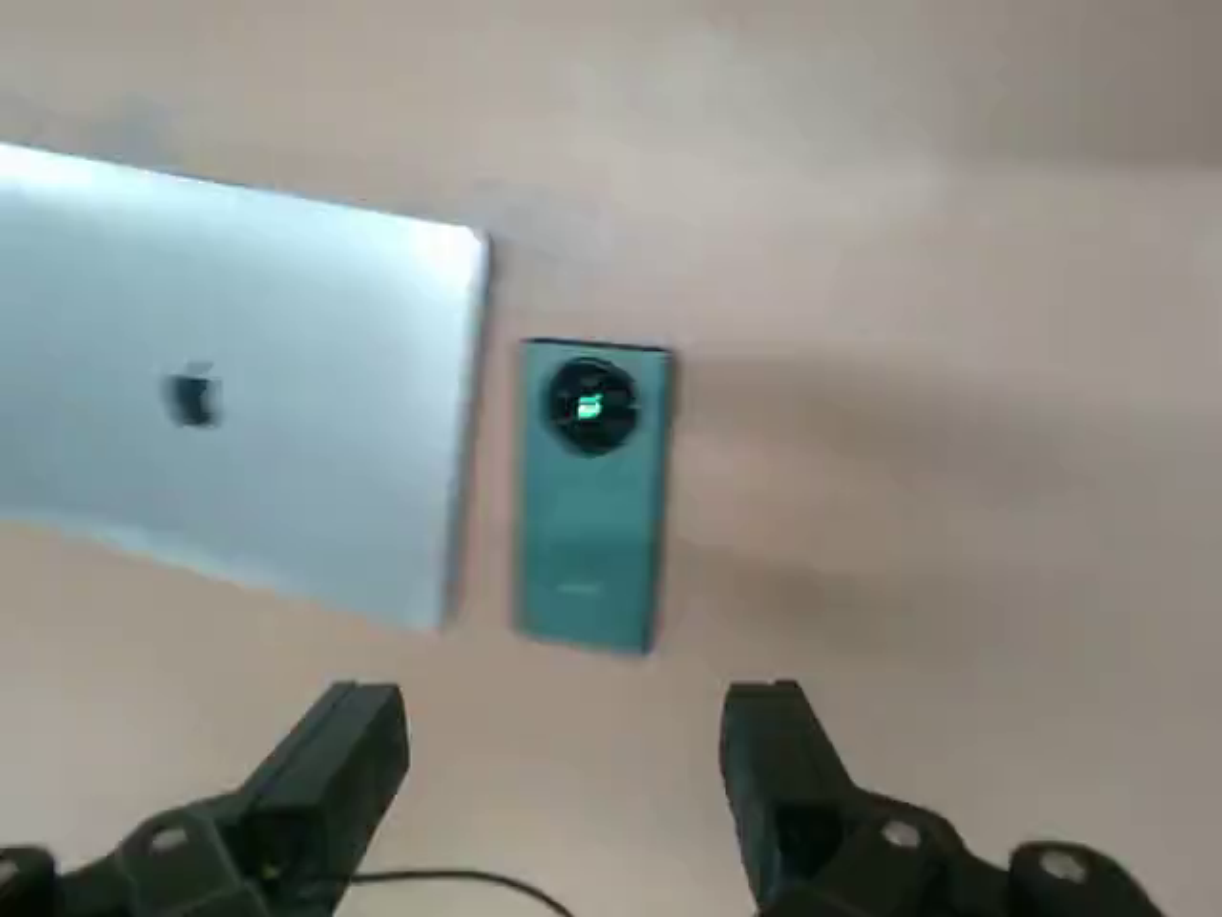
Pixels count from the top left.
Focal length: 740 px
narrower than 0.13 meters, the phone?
Yes
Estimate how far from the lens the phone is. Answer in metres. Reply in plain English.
The distance from the camera to the phone is 0.343 meters.
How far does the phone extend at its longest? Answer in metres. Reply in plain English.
Judging from the image, the phone is about 0.153 meters long.
